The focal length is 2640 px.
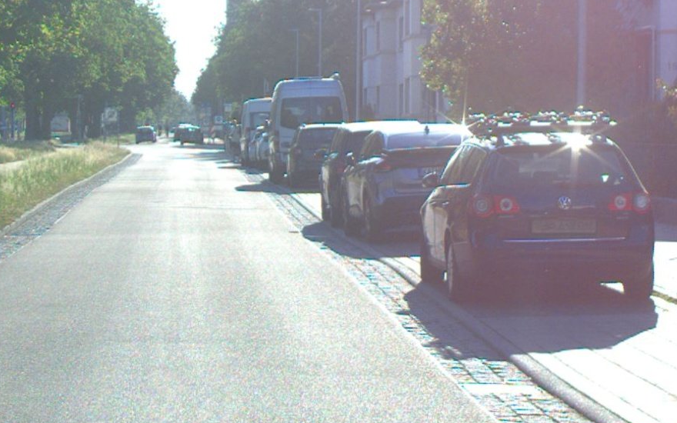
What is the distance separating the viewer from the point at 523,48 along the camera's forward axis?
181 feet

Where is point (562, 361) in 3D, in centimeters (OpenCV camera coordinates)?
(152, 102, 1803)

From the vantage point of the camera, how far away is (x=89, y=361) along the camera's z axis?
1772cm

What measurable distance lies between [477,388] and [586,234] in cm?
581

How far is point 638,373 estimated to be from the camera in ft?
56.3

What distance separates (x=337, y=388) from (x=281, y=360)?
159cm

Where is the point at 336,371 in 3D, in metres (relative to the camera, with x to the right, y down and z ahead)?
(-0.01, 1.05, 17.44)

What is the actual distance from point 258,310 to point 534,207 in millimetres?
2478

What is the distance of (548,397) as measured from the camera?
16.3 meters

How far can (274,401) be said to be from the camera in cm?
1541

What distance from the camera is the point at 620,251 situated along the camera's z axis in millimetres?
22322

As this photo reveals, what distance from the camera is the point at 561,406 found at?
15.8 m

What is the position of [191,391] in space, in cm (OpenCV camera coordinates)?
(-89, 108, 1589)

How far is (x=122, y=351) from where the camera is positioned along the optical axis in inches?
722

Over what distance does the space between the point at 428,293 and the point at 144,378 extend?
8596mm

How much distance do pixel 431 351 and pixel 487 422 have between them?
174 inches

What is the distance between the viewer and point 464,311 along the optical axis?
898 inches
